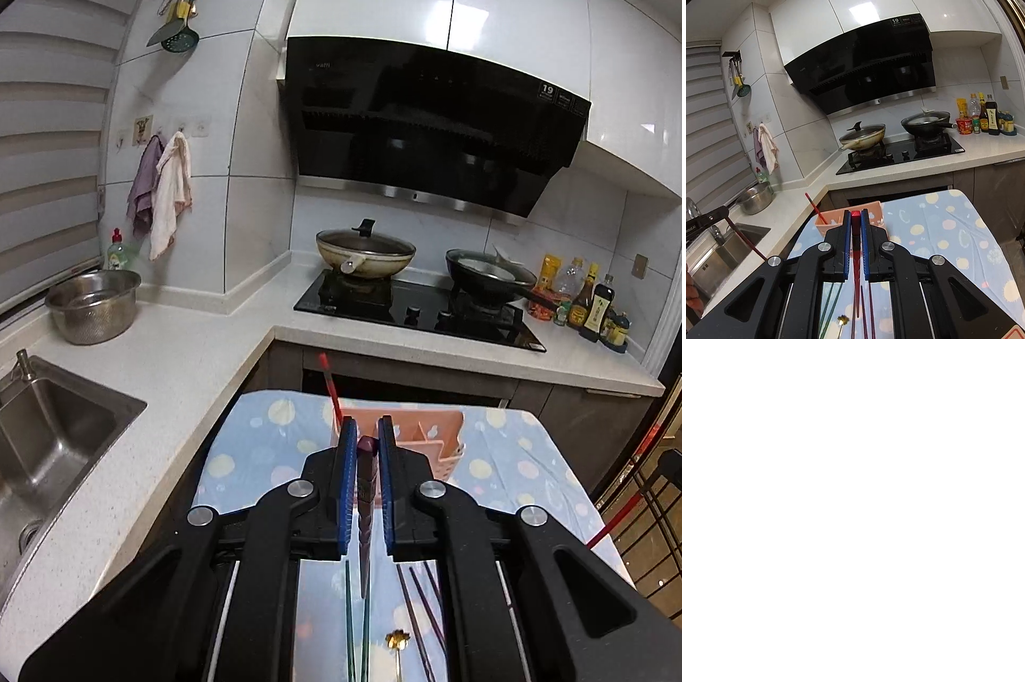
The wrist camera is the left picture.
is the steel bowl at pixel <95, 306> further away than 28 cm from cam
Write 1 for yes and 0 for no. 1
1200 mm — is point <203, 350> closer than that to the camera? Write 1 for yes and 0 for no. 1
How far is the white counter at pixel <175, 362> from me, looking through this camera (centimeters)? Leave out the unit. 60.6
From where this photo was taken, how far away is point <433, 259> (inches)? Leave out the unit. 49.3
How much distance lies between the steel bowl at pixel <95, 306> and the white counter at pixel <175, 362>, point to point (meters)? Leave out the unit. 0.243
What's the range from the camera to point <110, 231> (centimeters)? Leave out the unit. 76.6
